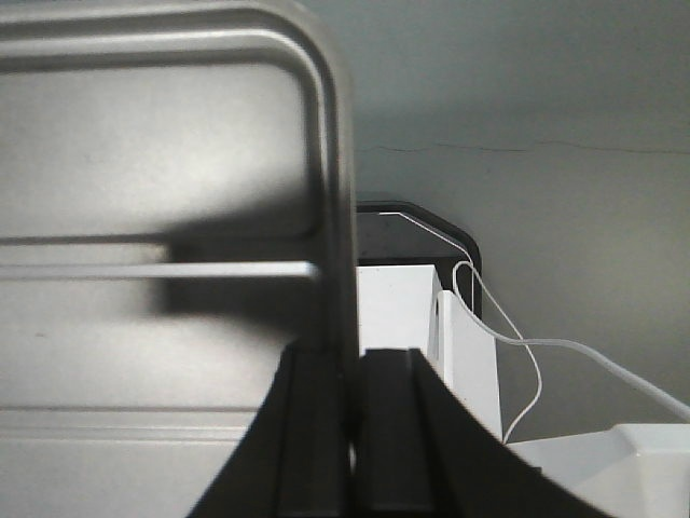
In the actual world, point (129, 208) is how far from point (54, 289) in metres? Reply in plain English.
Estimated: 0.031 metres.
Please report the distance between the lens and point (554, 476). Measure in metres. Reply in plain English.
That's 0.363 metres.
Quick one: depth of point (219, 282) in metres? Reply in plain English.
Approximately 0.119 metres.
